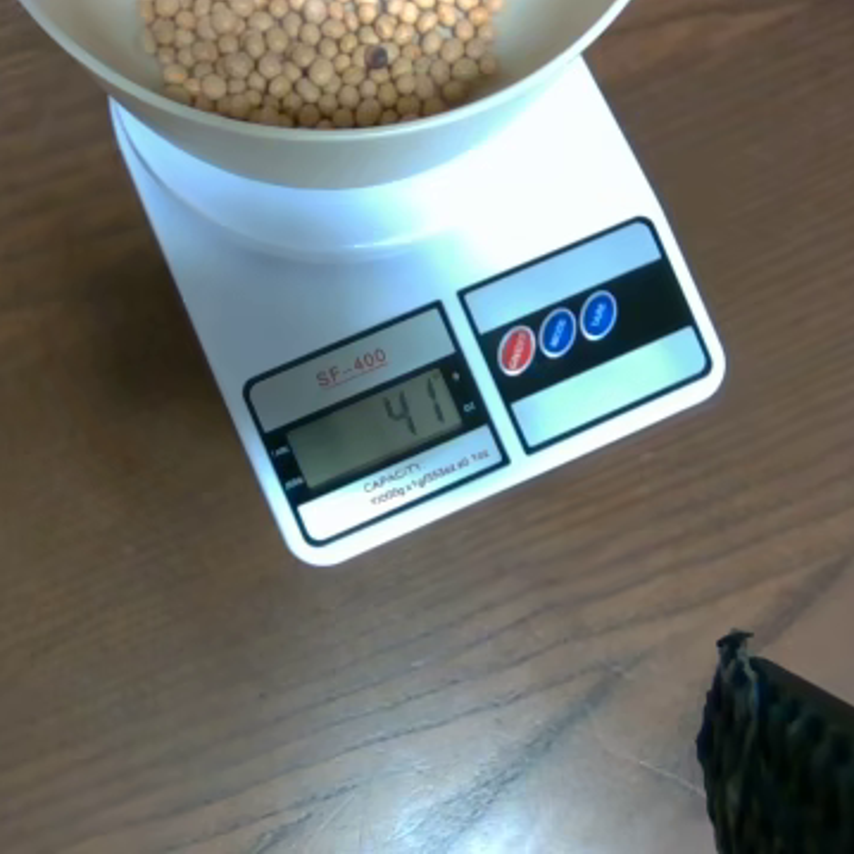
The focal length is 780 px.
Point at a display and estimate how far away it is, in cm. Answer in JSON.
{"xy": [396, 417], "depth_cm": 24.1}
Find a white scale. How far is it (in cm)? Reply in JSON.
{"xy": [455, 329], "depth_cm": 24.3}
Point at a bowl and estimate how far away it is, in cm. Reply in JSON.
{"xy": [343, 148], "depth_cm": 16.9}
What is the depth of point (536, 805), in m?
0.242
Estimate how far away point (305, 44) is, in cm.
22.2
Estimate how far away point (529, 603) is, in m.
0.251
